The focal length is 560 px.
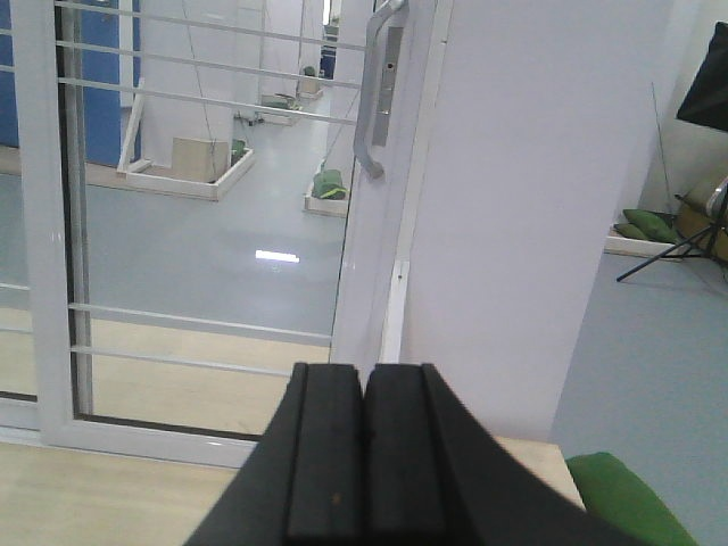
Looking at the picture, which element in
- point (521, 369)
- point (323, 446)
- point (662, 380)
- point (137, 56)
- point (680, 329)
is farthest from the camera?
point (680, 329)

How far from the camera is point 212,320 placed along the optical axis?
121.7 cm

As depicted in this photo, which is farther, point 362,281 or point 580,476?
point 580,476

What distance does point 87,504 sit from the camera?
1.23 metres

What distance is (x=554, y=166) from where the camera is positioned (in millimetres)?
1099

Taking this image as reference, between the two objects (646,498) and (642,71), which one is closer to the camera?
(642,71)

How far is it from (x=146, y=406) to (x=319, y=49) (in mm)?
915

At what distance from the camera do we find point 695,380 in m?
2.13

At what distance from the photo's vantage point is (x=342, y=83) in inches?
42.11

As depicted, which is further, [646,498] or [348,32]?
[646,498]

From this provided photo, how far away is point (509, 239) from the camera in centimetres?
115.4

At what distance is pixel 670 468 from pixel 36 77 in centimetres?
185.0

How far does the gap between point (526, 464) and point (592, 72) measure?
2.630 feet

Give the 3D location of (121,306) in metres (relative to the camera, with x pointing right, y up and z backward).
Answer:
(-0.510, -0.110, -1.219)

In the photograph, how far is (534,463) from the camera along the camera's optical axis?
1195mm

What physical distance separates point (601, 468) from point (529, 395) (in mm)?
402

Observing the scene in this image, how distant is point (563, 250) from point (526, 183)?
17.1cm

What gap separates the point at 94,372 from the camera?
1333mm

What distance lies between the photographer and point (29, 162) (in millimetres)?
1033

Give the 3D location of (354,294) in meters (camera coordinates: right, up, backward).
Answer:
(-0.009, -0.083, -1.210)

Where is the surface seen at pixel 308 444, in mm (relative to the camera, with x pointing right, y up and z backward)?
(-8, -29, -87)

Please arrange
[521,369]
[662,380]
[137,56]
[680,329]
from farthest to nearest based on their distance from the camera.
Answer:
[680,329] > [662,380] > [521,369] > [137,56]

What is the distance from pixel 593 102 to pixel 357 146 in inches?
17.70
